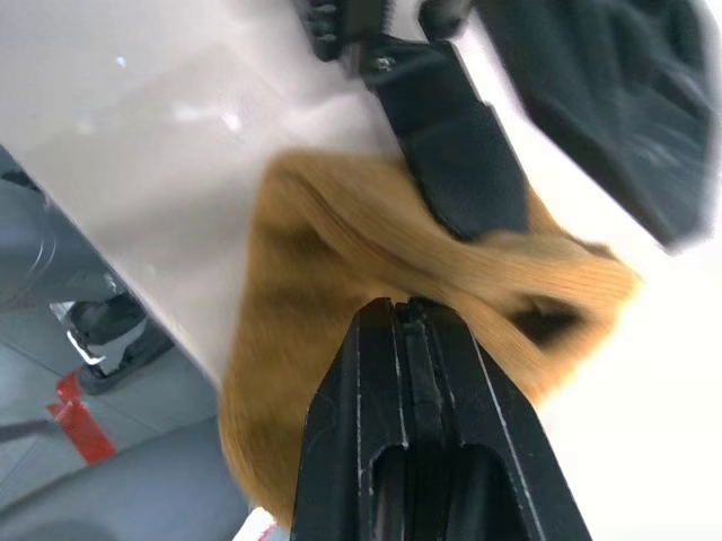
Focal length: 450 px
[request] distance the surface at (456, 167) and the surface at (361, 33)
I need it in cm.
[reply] About 4.7 cm, straight-line.
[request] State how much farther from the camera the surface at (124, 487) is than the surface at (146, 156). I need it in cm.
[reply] The surface at (124, 487) is farther by 8.8 cm.
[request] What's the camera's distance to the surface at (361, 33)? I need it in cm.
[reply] It's about 12.2 cm away.
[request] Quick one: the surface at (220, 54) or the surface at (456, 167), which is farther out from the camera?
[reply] The surface at (220, 54) is the more distant one.
